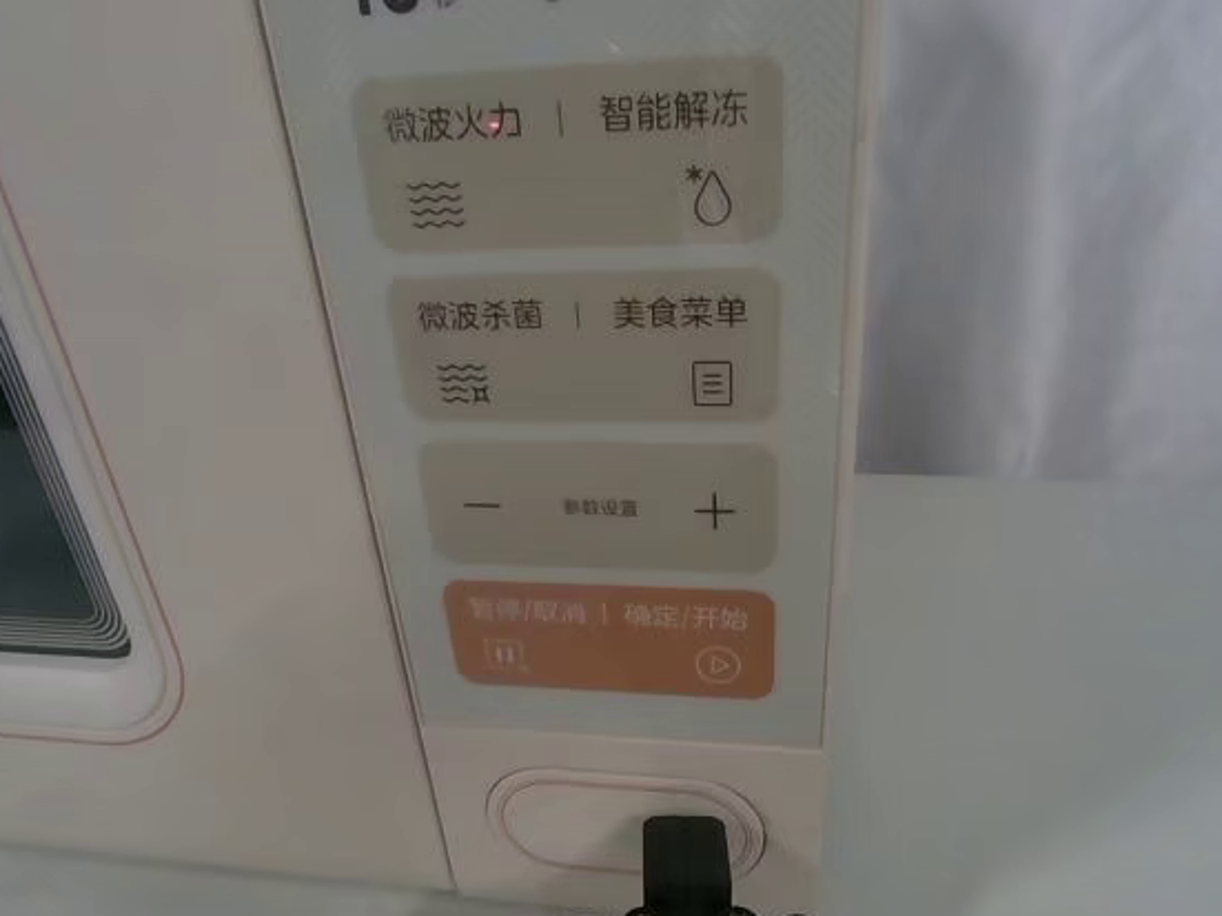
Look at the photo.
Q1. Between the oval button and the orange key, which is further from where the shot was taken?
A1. oval button

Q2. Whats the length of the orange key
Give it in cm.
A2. 5.8

